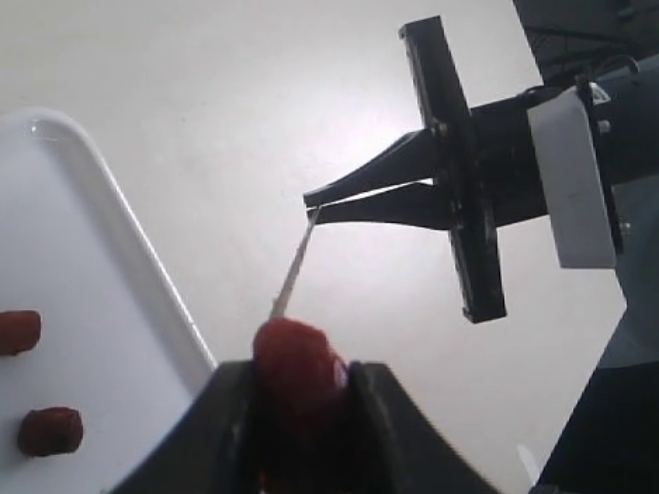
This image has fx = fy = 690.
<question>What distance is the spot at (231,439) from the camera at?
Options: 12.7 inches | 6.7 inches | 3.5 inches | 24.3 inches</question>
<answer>3.5 inches</answer>
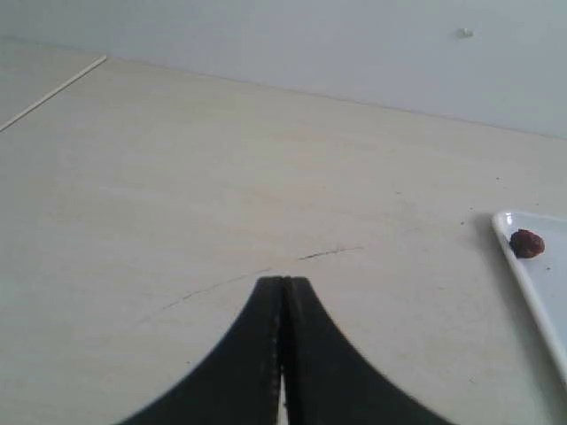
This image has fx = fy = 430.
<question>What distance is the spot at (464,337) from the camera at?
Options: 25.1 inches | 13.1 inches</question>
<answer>13.1 inches</answer>
